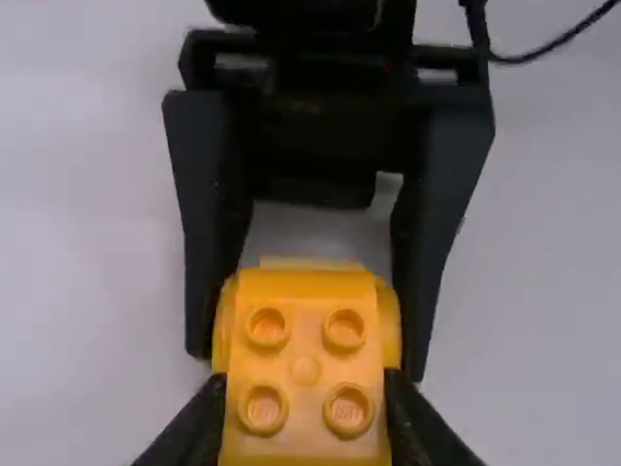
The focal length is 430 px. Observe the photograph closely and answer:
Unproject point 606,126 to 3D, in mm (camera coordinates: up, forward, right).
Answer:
(59, 240, 165)

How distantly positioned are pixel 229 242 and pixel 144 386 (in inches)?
2.23

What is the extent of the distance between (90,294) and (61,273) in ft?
0.055

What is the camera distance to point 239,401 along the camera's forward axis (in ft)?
0.270

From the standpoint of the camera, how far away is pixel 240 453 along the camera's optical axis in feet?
0.259

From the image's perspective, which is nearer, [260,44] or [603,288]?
[260,44]

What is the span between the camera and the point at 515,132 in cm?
23.3

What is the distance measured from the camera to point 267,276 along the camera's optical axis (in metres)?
0.102

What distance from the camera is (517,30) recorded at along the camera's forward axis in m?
0.302

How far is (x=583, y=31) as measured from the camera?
30.5 cm

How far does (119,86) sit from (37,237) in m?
0.108

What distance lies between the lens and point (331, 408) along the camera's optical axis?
85 millimetres

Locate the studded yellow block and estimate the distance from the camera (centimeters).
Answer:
(306, 368), 8.8 centimeters

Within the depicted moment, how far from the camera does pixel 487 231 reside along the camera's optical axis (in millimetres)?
189

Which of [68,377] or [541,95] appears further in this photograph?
[541,95]

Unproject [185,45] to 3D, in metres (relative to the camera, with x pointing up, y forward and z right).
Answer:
(0.061, 0.139, -0.041)

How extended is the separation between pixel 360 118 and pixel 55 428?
5.45 inches
